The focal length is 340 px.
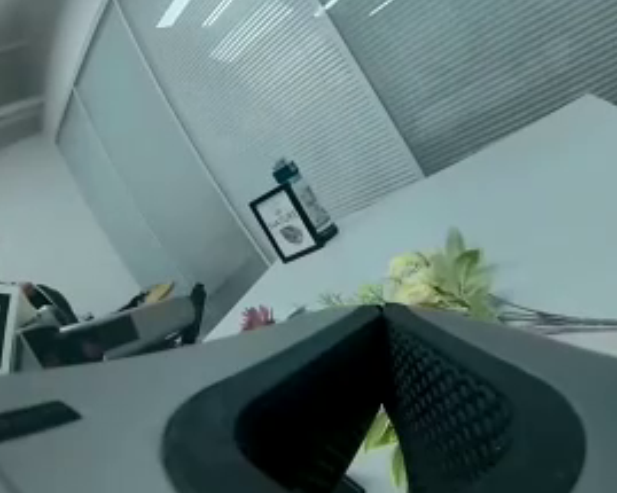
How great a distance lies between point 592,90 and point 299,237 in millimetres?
973

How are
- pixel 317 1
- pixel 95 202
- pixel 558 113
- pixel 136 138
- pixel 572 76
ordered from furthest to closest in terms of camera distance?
pixel 95 202 → pixel 136 138 → pixel 317 1 → pixel 572 76 → pixel 558 113

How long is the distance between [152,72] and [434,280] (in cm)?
199.8

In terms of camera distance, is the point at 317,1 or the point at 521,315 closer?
the point at 521,315

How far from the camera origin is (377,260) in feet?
2.21

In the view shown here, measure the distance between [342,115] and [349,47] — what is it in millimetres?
266

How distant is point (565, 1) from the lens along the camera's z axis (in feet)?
2.02

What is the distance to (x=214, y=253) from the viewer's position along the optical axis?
2.35 metres

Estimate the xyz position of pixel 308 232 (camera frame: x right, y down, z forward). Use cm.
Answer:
(-0.1, -3.6, 96.2)

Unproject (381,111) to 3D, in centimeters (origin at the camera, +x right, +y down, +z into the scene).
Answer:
(25.2, -47.1, 113.6)

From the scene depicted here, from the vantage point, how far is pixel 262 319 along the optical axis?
0.58 metres

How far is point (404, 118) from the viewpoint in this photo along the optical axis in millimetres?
1114

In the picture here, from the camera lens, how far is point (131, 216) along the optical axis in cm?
286.3

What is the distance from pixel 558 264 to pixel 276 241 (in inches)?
31.23

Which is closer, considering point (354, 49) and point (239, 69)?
point (354, 49)

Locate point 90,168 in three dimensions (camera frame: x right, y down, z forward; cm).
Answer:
(-198.3, -58.2, 295.7)

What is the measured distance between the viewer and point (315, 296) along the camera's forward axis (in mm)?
711

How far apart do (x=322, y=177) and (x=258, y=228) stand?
0.60 meters

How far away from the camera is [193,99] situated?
1.68 meters

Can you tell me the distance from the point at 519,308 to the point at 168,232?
2.59 meters

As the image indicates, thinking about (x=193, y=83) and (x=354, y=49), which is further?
(x=193, y=83)

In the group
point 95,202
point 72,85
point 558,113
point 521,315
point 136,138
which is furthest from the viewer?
point 95,202

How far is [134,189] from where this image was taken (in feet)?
8.49
